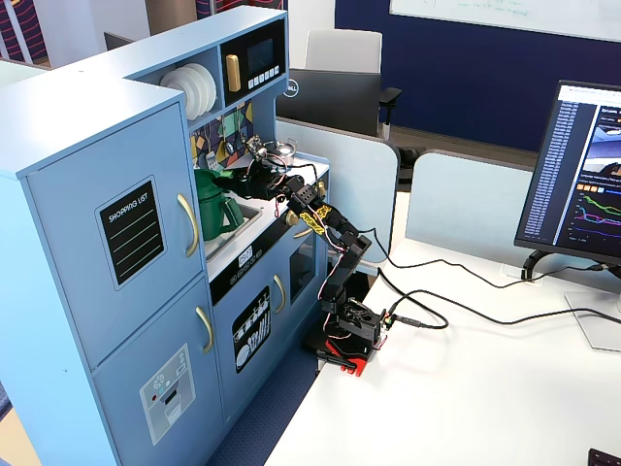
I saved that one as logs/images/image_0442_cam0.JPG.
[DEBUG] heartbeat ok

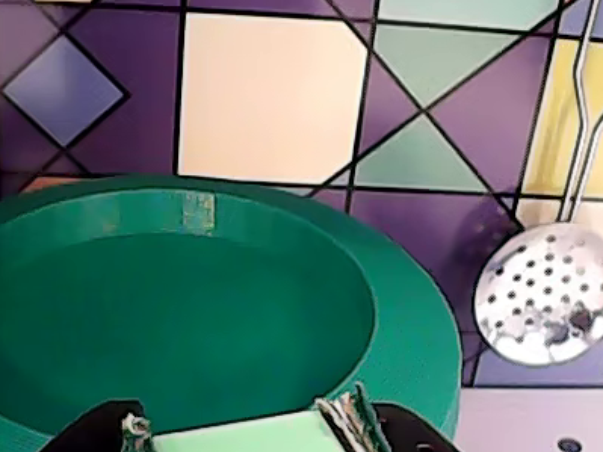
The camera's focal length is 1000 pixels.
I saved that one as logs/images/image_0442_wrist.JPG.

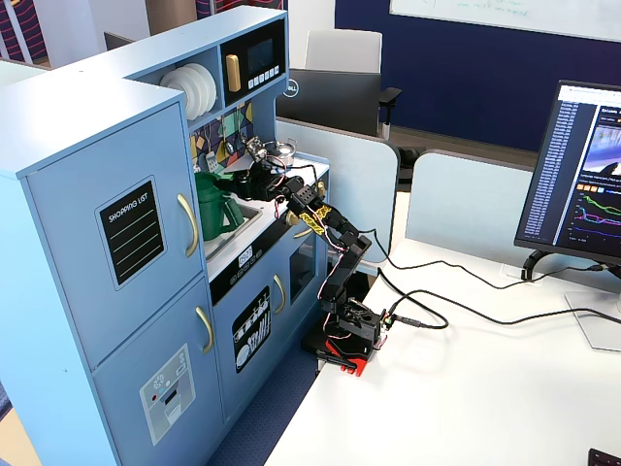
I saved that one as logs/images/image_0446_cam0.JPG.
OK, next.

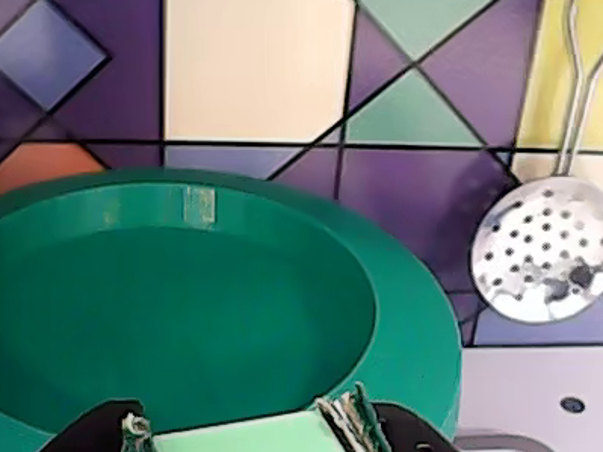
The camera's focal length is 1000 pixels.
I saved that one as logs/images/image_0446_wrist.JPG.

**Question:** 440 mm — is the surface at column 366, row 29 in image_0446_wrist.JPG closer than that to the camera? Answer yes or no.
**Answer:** yes

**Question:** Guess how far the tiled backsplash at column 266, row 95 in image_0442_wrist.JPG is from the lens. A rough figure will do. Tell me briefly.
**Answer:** About 340 mm.

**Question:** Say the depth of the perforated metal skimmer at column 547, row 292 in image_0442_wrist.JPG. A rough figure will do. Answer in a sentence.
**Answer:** It's roughly 368 mm from the lens.

